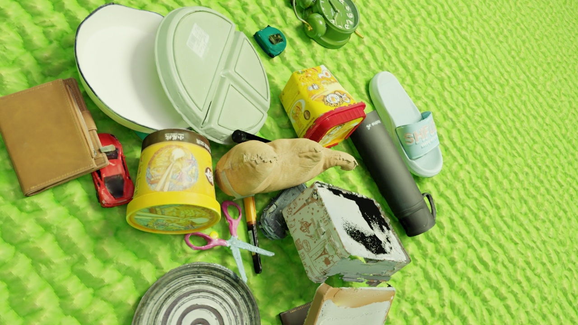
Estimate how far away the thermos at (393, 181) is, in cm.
79.6
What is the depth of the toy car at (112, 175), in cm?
56.3
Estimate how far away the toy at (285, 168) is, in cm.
63.2
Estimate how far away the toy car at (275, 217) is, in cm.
67.3
